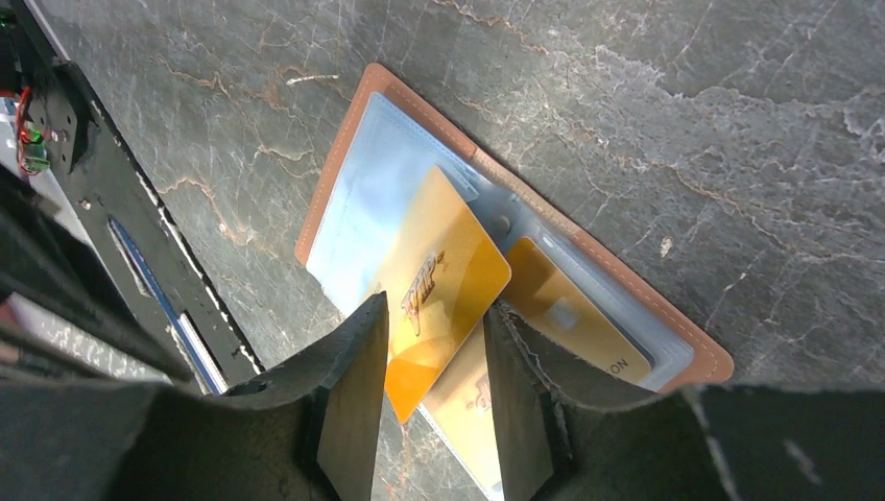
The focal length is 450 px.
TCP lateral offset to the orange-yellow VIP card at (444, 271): Right by 0.3 cm
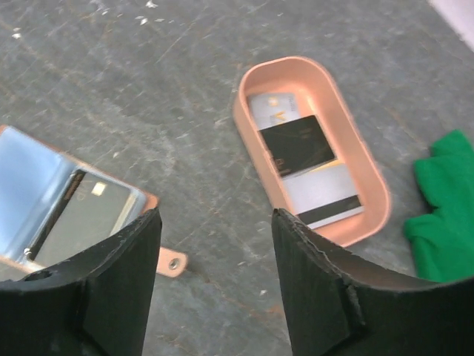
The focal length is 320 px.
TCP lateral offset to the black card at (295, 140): Right by 8.2 cm
